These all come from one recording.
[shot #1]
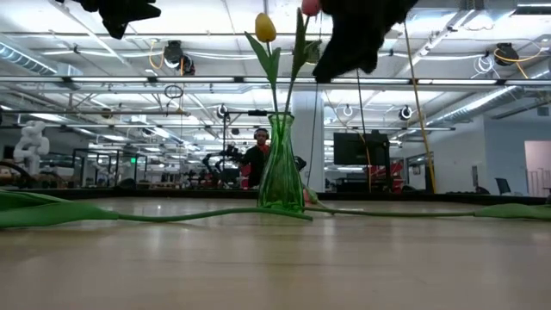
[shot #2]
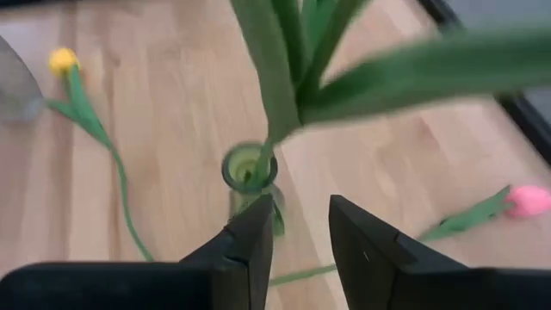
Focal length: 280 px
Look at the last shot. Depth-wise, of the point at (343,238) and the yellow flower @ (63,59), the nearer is the point at (343,238).
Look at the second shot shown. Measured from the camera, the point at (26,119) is 0.331 m away.
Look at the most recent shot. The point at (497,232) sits 0.288 m from the camera.
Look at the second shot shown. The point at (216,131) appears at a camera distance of 0.334 m.
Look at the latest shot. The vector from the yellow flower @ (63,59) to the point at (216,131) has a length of 0.208 m.
